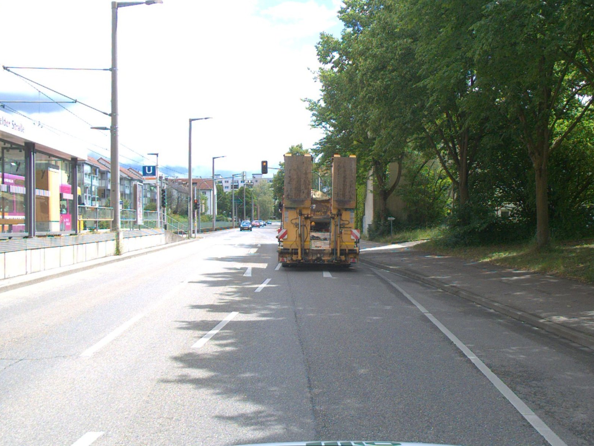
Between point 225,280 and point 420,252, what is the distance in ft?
41.9

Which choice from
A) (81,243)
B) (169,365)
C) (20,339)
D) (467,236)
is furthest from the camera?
(467,236)

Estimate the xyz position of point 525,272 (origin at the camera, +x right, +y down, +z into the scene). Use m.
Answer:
(6.01, 1.25, 15.51)

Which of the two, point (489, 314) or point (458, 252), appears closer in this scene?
point (489, 314)

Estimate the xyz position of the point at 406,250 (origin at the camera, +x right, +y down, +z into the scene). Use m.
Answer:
(5.31, 1.25, 28.81)

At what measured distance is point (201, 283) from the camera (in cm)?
1512

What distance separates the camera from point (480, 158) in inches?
1012

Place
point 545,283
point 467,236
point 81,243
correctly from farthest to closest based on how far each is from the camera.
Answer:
point 467,236
point 81,243
point 545,283

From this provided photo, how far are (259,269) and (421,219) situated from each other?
22.3m

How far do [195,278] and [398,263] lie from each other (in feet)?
25.2

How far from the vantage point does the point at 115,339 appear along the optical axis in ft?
26.2

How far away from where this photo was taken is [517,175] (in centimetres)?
2646

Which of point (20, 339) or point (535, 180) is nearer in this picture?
point (20, 339)

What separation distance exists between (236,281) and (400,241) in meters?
21.0

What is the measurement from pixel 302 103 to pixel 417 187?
31.5ft

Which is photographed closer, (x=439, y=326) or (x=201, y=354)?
(x=201, y=354)

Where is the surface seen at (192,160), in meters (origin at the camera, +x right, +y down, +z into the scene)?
(-8.81, -5.03, 51.16)

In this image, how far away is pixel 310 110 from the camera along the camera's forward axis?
40531mm

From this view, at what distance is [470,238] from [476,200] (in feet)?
5.67

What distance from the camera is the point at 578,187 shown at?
26.4m

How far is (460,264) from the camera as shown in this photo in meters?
19.3

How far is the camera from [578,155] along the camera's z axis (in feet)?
71.8

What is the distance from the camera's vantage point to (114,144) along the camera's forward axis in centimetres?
2391
